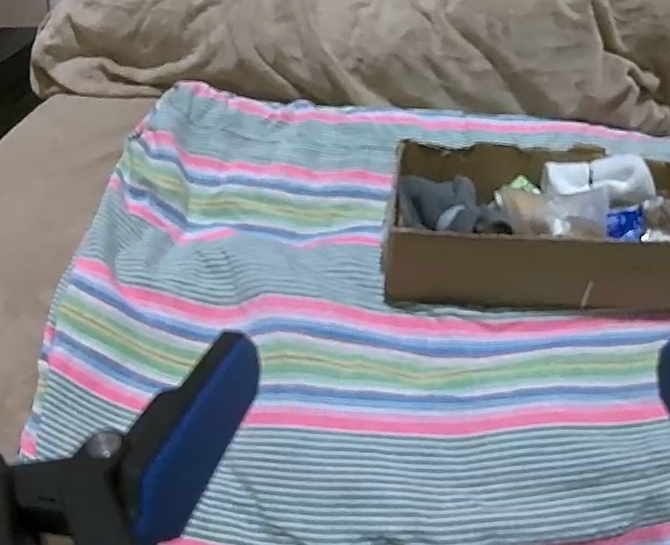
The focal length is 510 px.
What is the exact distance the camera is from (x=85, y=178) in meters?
0.516

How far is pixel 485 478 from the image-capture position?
26.0 centimetres

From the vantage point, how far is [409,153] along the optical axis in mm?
406

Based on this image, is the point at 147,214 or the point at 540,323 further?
the point at 147,214

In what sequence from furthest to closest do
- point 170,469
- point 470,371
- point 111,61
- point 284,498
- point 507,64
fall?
point 111,61 → point 507,64 → point 470,371 → point 284,498 → point 170,469

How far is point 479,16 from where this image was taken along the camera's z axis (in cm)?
50.1

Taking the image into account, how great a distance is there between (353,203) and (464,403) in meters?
0.227

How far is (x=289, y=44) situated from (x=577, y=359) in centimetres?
47.4

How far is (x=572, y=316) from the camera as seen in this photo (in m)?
0.338

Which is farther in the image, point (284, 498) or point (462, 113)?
point (462, 113)

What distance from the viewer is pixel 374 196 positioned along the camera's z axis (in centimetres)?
46.2

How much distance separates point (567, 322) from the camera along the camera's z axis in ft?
1.095

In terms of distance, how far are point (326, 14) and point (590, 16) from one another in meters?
0.319

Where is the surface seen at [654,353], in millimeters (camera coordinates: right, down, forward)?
(223, 66, 306)

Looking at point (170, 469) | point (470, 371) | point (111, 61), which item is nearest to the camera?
point (170, 469)

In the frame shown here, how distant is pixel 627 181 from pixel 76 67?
2.493 feet

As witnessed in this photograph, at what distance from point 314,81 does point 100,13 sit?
0.372 m

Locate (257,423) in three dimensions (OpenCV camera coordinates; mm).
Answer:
(-50, 92, 299)

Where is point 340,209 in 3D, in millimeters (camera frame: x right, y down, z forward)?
(5, -57, 457)

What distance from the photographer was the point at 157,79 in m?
0.629

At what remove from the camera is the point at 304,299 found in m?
0.353

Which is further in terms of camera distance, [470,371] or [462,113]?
[462,113]

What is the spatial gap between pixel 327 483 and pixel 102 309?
0.660 ft
